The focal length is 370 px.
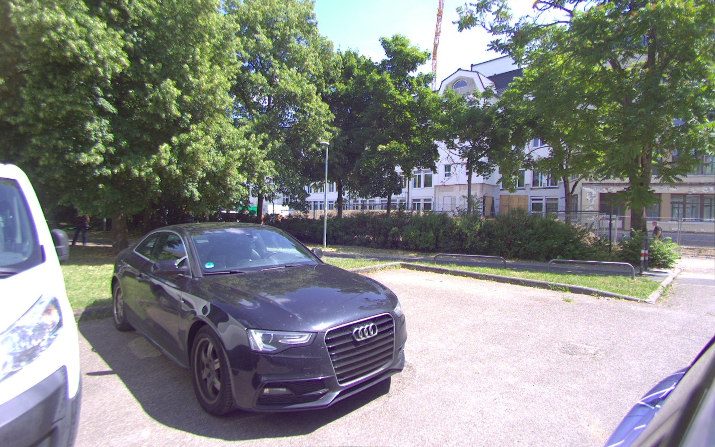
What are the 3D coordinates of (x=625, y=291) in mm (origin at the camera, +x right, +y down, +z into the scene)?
(5271, 1348, 7147)

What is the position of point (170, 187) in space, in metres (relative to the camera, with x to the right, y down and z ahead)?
(-5.23, -0.88, 10.64)

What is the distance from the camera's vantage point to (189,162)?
10209mm

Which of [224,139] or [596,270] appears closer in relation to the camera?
[596,270]

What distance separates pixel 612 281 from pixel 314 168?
15.4m

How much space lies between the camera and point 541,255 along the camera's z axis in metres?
13.6

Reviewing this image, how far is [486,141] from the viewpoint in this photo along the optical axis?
16035 millimetres

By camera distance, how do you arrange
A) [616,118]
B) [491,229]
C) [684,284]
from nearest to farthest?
[684,284] → [616,118] → [491,229]

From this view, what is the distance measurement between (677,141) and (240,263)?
40.9 feet

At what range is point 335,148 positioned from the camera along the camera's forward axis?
17974mm

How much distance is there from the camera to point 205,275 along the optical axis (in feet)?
16.8

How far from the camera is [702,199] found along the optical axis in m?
38.9

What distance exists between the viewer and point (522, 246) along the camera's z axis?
13.8 metres

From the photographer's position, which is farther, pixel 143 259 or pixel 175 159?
pixel 175 159

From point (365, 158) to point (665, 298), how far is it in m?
11.9

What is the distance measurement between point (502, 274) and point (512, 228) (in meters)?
6.13

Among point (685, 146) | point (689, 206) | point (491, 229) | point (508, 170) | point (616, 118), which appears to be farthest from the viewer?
point (689, 206)

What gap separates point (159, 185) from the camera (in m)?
10.5

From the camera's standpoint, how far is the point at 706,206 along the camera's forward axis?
38.7 meters

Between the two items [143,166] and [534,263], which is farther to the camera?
[534,263]

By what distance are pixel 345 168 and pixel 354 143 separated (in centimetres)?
143

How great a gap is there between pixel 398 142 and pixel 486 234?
5.36 m

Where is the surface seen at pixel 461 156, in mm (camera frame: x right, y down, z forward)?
(4833, -2666, 16330)
